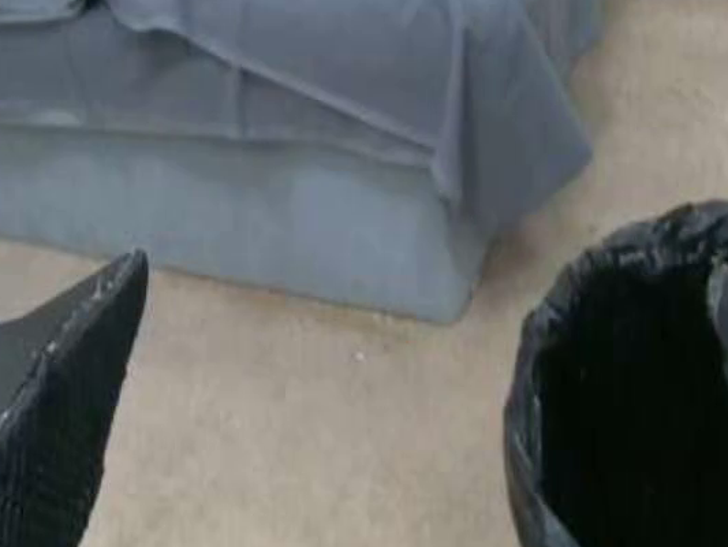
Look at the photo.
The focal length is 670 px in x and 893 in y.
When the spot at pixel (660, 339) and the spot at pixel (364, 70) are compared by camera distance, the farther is the spot at pixel (364, 70).
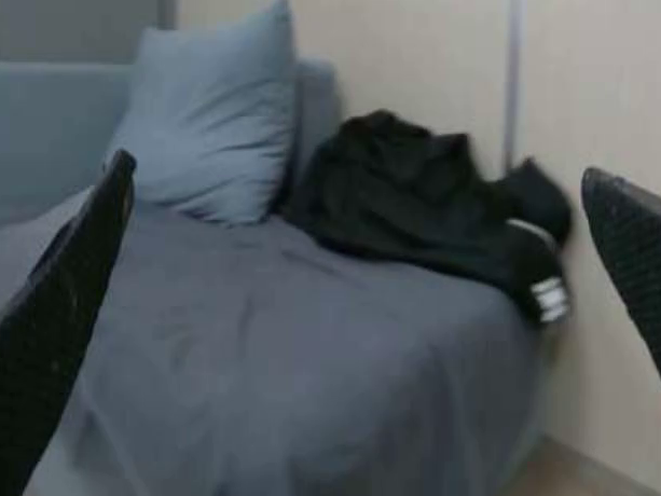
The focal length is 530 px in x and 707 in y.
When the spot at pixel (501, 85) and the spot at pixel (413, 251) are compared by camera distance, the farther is the spot at pixel (501, 85).
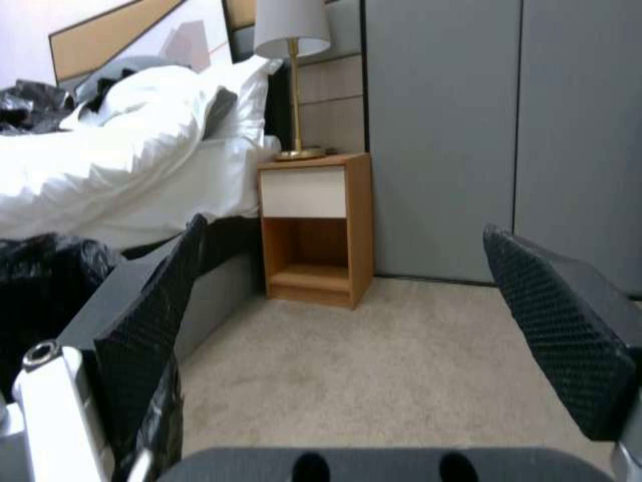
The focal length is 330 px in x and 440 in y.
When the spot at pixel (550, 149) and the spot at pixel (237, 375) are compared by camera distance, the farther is the spot at pixel (550, 149).
